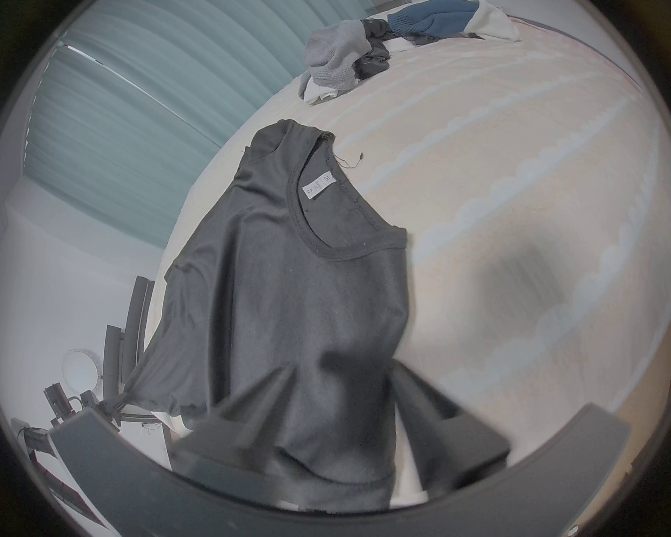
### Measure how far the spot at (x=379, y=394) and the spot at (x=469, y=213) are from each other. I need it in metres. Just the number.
0.12

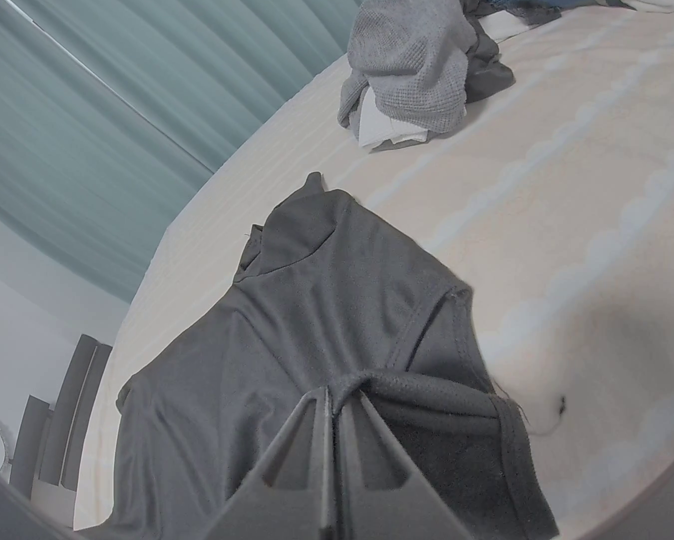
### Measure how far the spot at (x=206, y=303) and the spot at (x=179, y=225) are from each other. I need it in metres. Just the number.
0.81

